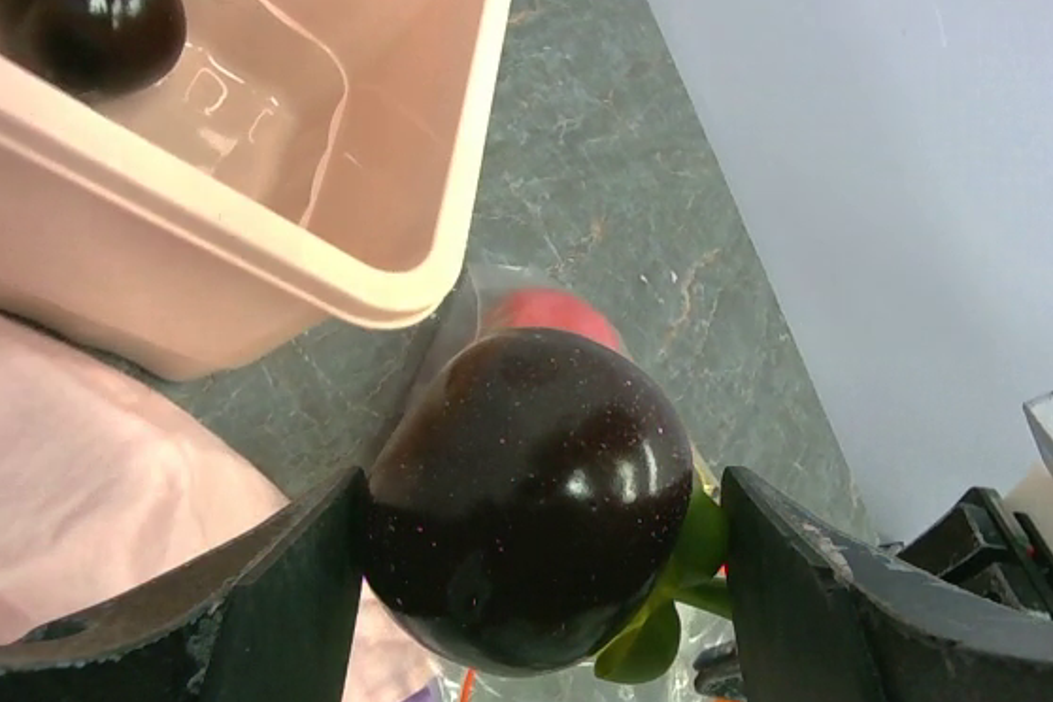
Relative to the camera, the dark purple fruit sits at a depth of 110mm.
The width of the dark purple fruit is 49mm.
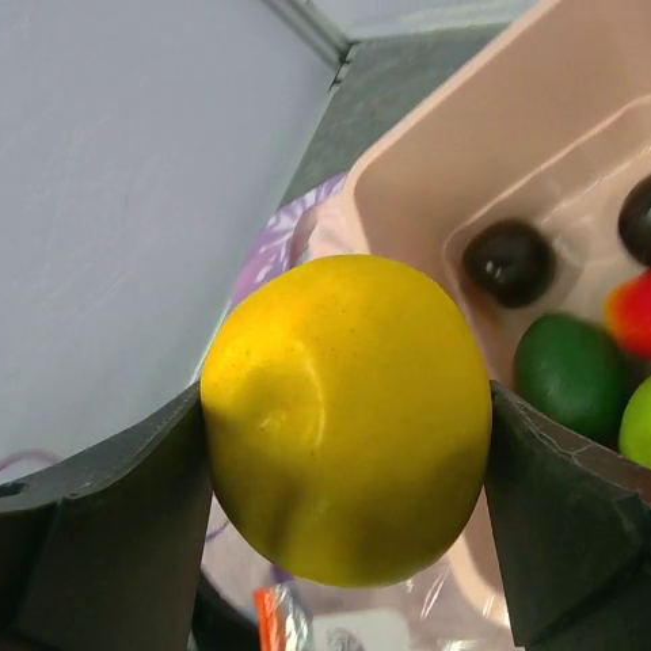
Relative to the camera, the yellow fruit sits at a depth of 105mm.
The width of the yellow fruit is 64mm.
